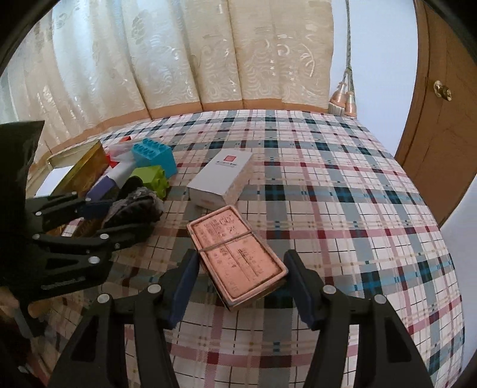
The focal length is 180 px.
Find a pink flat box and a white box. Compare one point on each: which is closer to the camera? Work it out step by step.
Pink flat box: at (238, 257), depth ≈ 11.1 cm
White box: at (221, 178), depth ≈ 17.6 cm
Depths: 11.1 < 17.6
Closer: pink flat box
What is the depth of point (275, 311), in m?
0.11
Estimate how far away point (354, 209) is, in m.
0.17
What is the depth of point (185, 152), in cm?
26.7
